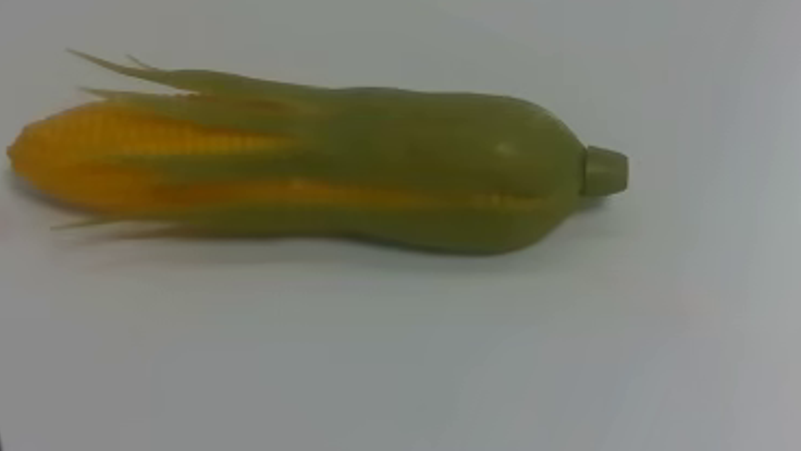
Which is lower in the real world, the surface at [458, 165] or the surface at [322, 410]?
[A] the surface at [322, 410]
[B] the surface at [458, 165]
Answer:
[A]
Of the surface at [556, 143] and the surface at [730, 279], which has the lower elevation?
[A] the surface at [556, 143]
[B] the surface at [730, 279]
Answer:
[B]
